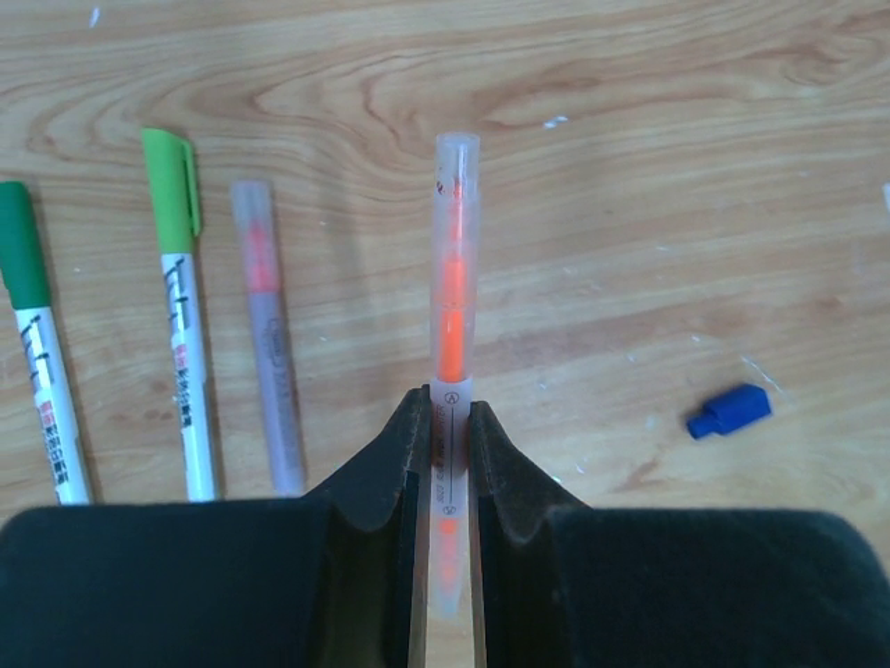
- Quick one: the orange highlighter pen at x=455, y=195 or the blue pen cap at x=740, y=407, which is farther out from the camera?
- The blue pen cap.
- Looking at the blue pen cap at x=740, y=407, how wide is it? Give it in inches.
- 0.6 inches
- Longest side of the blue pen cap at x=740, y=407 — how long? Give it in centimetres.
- close to 3.5 centimetres
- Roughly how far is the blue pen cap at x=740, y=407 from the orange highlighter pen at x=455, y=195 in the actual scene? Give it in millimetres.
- Just about 165 millimetres.
